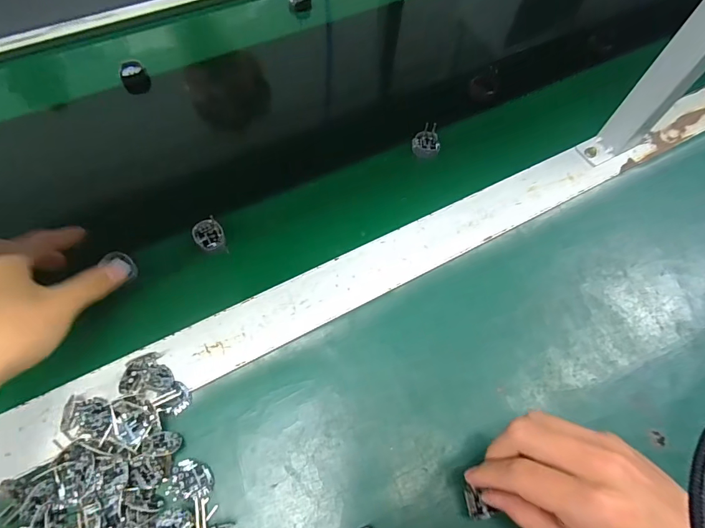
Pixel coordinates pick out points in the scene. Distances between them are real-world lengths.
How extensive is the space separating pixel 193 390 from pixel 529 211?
0.341 m

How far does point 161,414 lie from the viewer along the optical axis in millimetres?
308

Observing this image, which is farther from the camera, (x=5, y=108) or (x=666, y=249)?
(x=5, y=108)

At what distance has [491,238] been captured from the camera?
39.8 centimetres

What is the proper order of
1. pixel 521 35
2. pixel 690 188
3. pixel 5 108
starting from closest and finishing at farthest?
1. pixel 690 188
2. pixel 5 108
3. pixel 521 35

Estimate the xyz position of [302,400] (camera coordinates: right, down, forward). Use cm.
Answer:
(-3.8, 10.5, 32.3)

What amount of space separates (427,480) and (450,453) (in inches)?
1.03

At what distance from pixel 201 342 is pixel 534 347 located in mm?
270

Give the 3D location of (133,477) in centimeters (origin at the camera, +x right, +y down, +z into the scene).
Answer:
(-14.6, 14.2, 28.0)

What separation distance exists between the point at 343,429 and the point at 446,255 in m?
0.177

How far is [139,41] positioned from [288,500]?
0.932 m

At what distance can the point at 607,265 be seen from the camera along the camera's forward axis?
39.1cm

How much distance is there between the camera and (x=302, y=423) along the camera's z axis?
1.037 feet

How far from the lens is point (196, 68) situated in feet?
2.943

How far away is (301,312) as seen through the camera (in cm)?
35.5

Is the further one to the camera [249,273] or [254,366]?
[249,273]

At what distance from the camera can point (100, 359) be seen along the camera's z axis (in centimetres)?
37.3

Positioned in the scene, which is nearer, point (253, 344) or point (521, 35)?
point (253, 344)

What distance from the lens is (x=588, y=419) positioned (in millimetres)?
329

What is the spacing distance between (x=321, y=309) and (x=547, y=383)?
0.190 m

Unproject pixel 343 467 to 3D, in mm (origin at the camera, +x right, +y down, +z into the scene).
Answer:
(-7, 147, 304)

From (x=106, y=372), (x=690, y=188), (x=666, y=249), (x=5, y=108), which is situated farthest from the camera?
(x=5, y=108)

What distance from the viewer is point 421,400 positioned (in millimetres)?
327
